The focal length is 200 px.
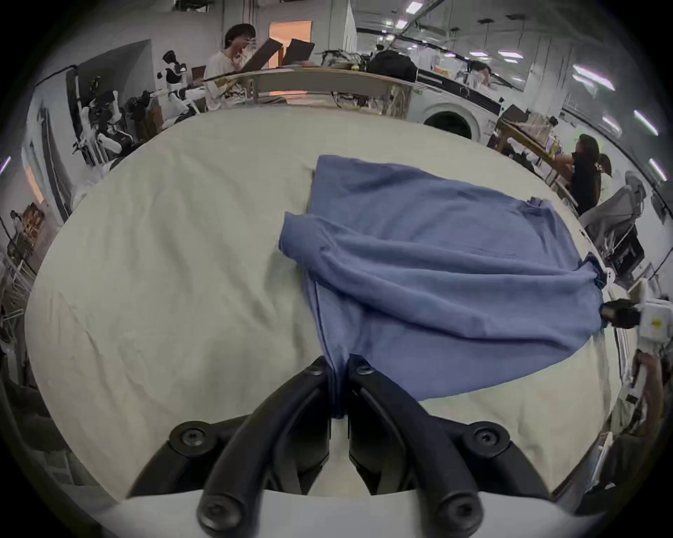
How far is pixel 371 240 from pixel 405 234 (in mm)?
60

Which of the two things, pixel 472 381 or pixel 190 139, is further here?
pixel 190 139

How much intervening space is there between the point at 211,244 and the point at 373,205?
174 millimetres

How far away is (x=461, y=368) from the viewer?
0.410ft

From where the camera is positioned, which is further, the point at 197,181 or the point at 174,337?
the point at 197,181

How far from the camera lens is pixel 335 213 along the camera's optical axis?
202mm

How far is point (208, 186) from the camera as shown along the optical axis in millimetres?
224

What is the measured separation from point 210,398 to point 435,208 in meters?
0.285

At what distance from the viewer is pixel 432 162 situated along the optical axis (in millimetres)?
342

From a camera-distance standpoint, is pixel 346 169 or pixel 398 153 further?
pixel 398 153

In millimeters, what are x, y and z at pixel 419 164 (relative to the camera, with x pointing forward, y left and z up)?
(321, -156, 198)

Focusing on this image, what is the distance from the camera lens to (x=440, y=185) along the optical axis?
0.244m

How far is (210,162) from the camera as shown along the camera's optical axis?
265 mm

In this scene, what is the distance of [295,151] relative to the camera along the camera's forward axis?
29.6cm

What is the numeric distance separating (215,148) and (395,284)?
415 mm

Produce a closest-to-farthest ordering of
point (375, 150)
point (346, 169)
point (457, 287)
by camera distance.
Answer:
point (457, 287)
point (346, 169)
point (375, 150)

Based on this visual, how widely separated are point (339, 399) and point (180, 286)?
15.9 centimetres

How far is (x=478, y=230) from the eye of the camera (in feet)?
0.677

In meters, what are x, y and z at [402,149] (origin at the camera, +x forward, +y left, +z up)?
(0.361, -0.140, 0.255)

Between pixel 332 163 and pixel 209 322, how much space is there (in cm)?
22.8

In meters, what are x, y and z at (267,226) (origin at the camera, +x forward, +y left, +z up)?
(0.189, 0.069, 0.043)

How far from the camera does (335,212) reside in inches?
8.01

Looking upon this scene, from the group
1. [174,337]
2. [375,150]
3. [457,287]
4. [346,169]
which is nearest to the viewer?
[174,337]
